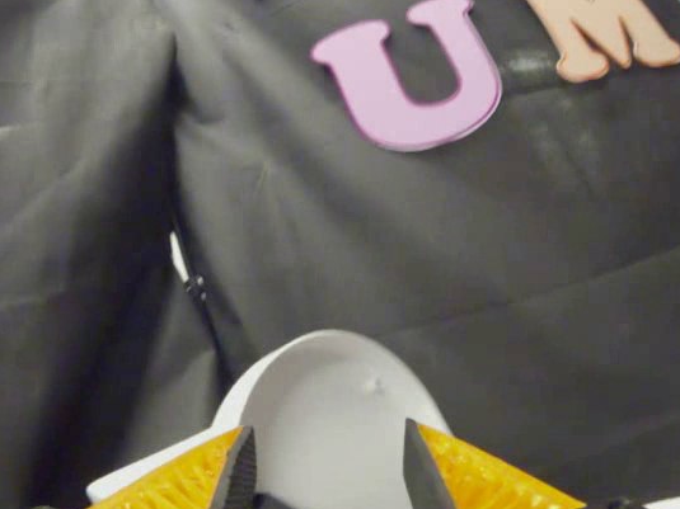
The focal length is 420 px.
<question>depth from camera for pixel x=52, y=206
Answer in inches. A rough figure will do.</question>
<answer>18 in</answer>
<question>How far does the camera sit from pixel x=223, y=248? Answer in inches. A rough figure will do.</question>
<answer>28 in</answer>
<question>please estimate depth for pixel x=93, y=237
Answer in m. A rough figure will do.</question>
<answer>0.51 m</answer>
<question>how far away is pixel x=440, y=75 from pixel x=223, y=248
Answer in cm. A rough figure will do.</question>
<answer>51 cm</answer>
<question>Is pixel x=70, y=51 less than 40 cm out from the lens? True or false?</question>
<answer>false</answer>
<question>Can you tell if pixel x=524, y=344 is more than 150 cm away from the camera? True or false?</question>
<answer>false</answer>
